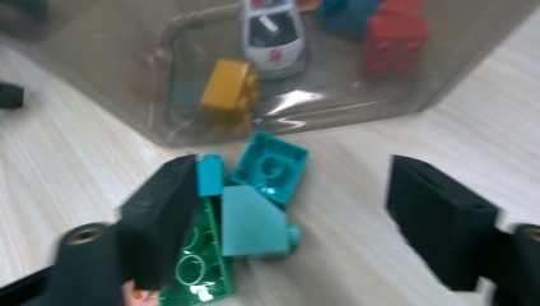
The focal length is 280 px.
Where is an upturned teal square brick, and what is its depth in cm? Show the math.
Pixel: (270, 167)
Edge pixels: (244, 154), (299, 181)
Span in the image = √((299 - 244)² + (181 - 154)²) = 61 px
Actual span ≈ 3.3 cm
Distance = focal length × actual span / span in the image = 280 × 3.3 / 61 = 15.1 cm
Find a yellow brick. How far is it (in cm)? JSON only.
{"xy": [229, 89], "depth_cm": 15.0}
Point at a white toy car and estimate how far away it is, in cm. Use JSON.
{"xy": [274, 35], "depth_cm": 17.2}
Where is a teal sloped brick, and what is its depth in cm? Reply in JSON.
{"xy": [255, 225], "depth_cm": 12.5}
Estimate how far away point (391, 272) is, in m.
0.140
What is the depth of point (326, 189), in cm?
16.1
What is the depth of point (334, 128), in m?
0.177
